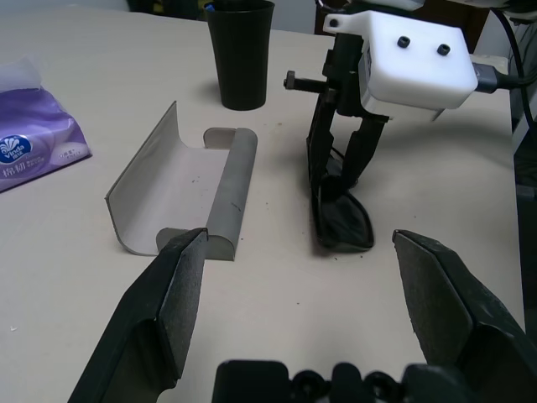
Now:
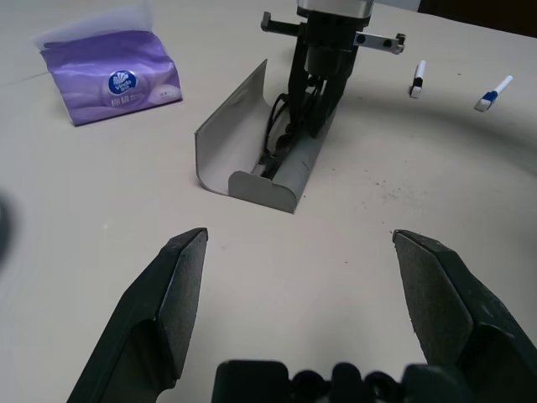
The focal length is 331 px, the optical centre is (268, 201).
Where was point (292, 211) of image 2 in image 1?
[232, 259]
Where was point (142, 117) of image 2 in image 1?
[45, 184]
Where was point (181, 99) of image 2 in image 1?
[90, 155]
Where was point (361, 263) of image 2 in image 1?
[314, 300]
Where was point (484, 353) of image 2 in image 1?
on the gripper
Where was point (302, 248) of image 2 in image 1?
[250, 299]
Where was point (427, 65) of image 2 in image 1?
hidden
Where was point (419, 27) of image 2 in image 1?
[320, 50]
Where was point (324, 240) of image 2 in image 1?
[271, 284]
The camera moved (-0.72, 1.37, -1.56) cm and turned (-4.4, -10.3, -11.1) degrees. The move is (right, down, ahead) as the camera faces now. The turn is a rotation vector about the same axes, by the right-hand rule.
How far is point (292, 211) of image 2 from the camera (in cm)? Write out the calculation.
Match in image 1: (232, 259)
Lens distortion: small
Without the rotation = (232, 259) rotated by (4.4, 10.3, 11.1) degrees = (284, 231)
Disparity in y = 231 − 211 = 20 px
Pixels from centre = 231 − 201 = 30 px
Depth = (focal length × move down − pixels from centre × move ahead) / disparity = (331 × 1.37 − 30 × (-1.56)) / 20 = (453.47 − (-46.8)) / 20 = 500.27 / 20 = 25.0 cm
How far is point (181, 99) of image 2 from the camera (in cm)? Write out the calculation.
Match in image 1: (90, 155)
Lens distortion: small
Without the rotation = (90, 155) rotated by (4.4, 10.3, 11.1) degrees = (172, 107)
Disparity in x = 172 − 181 = -9 px, too small to triangulate
Depth by eye ≈ 37.5 cm
